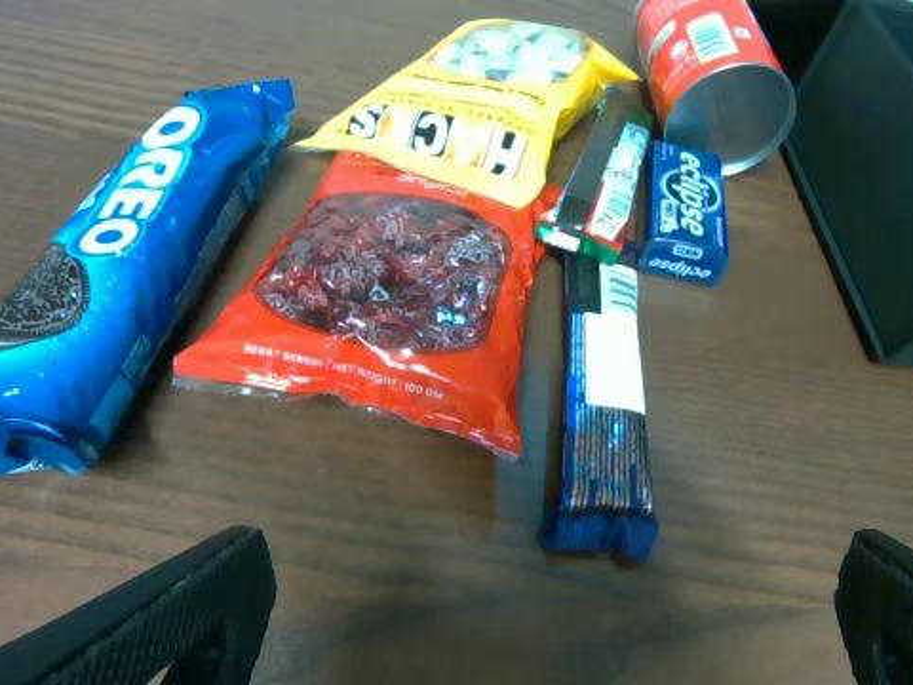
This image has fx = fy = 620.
Suppose an object were set at the exact midpoint of the blue Oreo packet at (40,377) and the blue Eclipse gum pack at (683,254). Would it show up left of the blue Oreo packet at (40,377) in the image?
A. no
B. yes
A

From this camera angle, which side of the blue Eclipse gum pack should you avoid searching to find the blue Oreo packet at (40,377): left or right?
A. left
B. right
B

If depth is the z coordinate along the optical axis, pointing away from the lens, is the depth of the blue Oreo packet at (40,377) higher than that of the yellow packet at (463,120)?
A. no
B. yes
A

If a depth cutoff kept only the closer of the blue Eclipse gum pack and the blue Oreo packet at (40,377), would the blue Eclipse gum pack be kept?
A. yes
B. no
B

